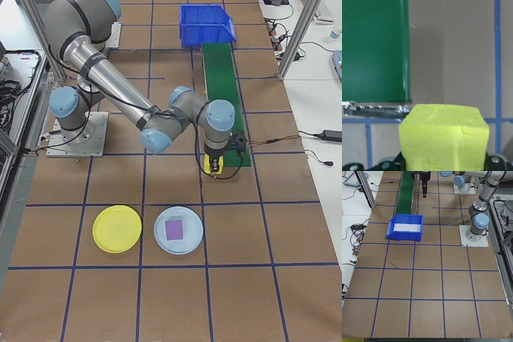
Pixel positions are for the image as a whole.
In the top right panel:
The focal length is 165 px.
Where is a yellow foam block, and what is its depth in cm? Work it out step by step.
Position in the image: (444, 136)
Opposite edges: (399, 137), (488, 137)
Span in pixels = 488 - 399 = 89 px
Real span: about 6.0 cm
Distance = focal length * real span / span in pixels = 165 * 6.0 / 89 = 11.1 cm
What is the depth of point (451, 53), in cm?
29.3
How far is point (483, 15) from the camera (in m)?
0.28
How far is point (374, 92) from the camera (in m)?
0.24
